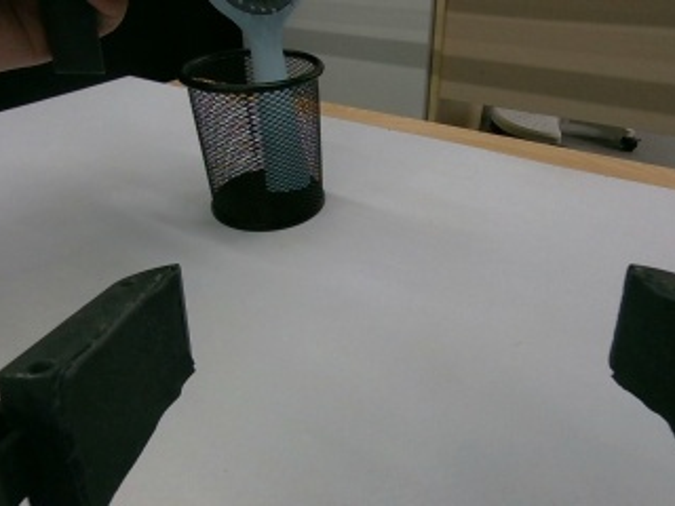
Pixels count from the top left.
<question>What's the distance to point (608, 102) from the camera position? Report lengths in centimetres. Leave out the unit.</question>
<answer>123.3</answer>
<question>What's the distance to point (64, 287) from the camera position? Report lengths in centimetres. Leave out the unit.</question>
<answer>26.9</answer>
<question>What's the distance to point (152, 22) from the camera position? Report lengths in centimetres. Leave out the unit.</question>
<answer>110.2</answer>
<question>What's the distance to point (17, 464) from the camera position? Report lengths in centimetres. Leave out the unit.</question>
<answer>5.8</answer>
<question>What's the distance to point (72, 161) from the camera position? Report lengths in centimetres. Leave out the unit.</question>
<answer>41.6</answer>
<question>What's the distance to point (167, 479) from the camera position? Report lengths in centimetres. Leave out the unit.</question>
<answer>17.4</answer>
